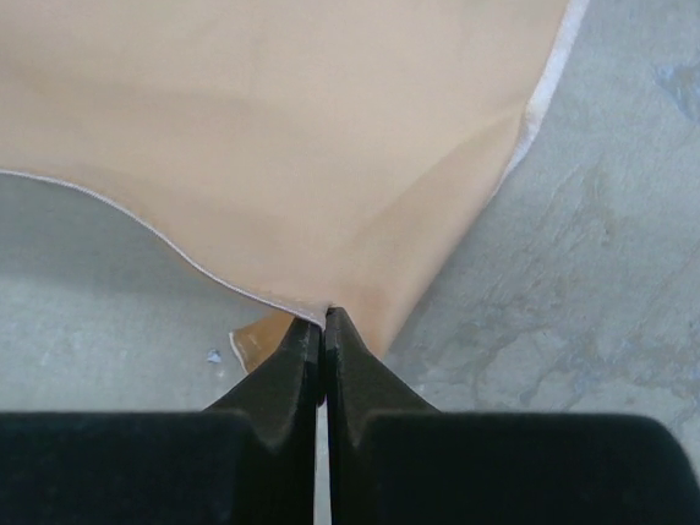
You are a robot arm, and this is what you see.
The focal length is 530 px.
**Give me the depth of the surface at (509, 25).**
21.4 centimetres

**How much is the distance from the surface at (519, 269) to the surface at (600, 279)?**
3.8 centimetres

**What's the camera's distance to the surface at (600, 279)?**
23.4 centimetres

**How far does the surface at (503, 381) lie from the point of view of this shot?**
23.3 centimetres

